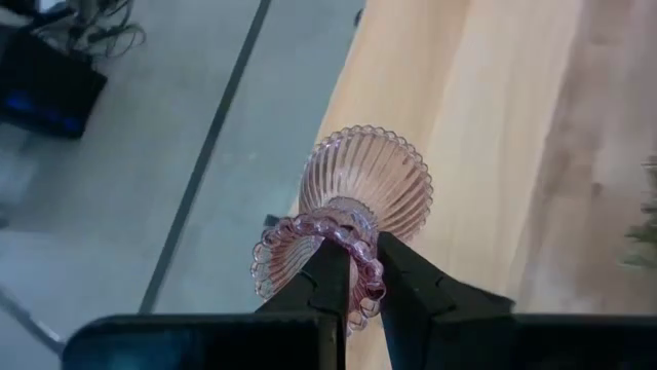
Give the depth of the spot at pixel 18,249 relative to the camera. (Unit: centimetres) A rough figure will do. Spell it out.
Two hundred four centimetres.
I'd like to know which is nearer the camera: the spot at pixel 113,101 or the spot at pixel 369,74.
The spot at pixel 369,74.
Which is nearer in depth, the spot at pixel 449,236 or the spot at pixel 195,292?
The spot at pixel 449,236.
Depth reading at the spot at pixel 267,79, in centimetres? A rough figure will do. Spell it out.
One hundred sixty-seven centimetres.
Let me know the depth of the spot at pixel 172,204. (Unit: centimetres) A rough figure will do. Spell it out.
One hundred sixty-nine centimetres.
